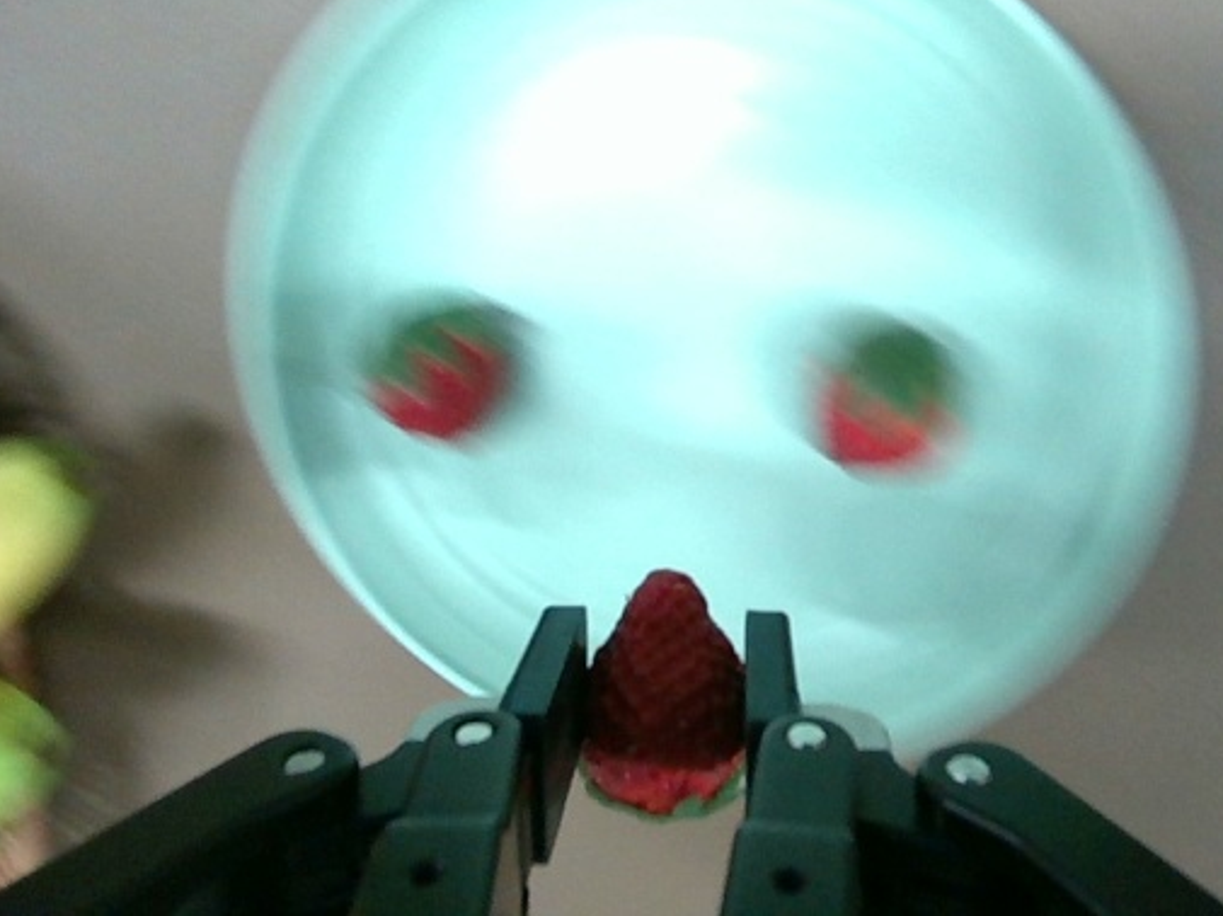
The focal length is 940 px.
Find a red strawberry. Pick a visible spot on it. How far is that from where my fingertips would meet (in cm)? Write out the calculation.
Where the fingertips would meet: at (663, 700), depth ≈ 16.4 cm
Red strawberry: at (669, 679), depth ≈ 14.1 cm
Forward = object depth - fingertip depth = 14.1 - 16.4 = -2.3 cm
Right of the fingertips ≈ 0.2 cm
Down from the fingertips ≈ -1.2 cm
Straight-line distance = sqrt(forward^2 + right^2 + down^2) = sqrt((-2.3)^2 + 0.2^2 + (-1.2)^2) = 2.6 cm
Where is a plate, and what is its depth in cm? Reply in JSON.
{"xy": [696, 115], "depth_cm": 20.3}
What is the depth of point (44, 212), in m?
0.24
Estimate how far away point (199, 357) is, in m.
0.24
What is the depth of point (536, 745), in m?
0.12
